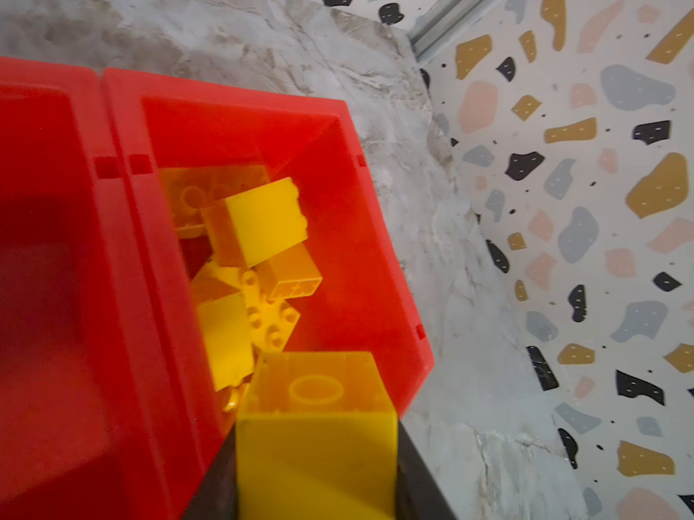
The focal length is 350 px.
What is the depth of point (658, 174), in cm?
35.4
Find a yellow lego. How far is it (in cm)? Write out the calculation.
Position in the image: (316, 454)
Endpoints: (236, 441), (397, 441)
Size in the image = 397 - 236 = 161 px
Real size ~ 3.2 cm
Depth = focal length * real size / size in the image = 350 * 3.2 / 161 = 7.0 cm
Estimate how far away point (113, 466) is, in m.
0.148
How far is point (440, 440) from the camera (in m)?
0.276
